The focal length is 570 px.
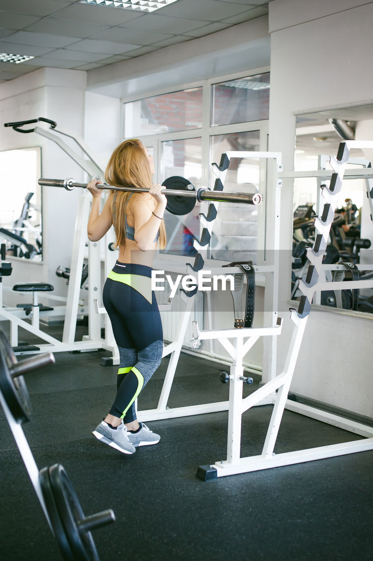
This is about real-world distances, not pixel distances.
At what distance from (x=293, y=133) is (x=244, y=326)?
1.36 m

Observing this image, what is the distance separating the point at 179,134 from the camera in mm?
5637

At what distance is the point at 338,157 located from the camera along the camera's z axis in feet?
9.23

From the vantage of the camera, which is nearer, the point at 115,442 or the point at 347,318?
the point at 115,442

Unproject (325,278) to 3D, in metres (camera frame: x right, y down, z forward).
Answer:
(0.96, -0.02, 3.94)

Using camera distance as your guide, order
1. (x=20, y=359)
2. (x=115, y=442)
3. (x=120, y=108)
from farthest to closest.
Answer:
1. (x=120, y=108)
2. (x=20, y=359)
3. (x=115, y=442)

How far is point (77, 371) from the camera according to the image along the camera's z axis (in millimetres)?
4520

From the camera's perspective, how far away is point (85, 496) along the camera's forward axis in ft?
7.91

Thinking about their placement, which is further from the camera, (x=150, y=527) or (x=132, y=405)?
(x=132, y=405)

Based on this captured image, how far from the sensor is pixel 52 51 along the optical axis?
17.7ft

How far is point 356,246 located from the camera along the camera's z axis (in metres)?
4.68

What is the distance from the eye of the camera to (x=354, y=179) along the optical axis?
3.51 m

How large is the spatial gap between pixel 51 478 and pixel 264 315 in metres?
2.51

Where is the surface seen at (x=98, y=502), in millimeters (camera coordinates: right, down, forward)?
(-366, 921, 2352)

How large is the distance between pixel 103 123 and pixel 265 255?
2.85 meters

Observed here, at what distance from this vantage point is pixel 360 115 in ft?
11.1

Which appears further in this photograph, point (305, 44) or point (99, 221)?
point (305, 44)

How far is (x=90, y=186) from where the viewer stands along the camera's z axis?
2.73 m

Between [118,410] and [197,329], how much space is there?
62cm

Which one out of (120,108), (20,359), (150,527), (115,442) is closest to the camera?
(150,527)

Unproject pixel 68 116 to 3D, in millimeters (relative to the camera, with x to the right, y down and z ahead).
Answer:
(-1307, -1809, 6250)

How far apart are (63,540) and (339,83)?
114 inches

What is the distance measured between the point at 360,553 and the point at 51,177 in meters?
5.11
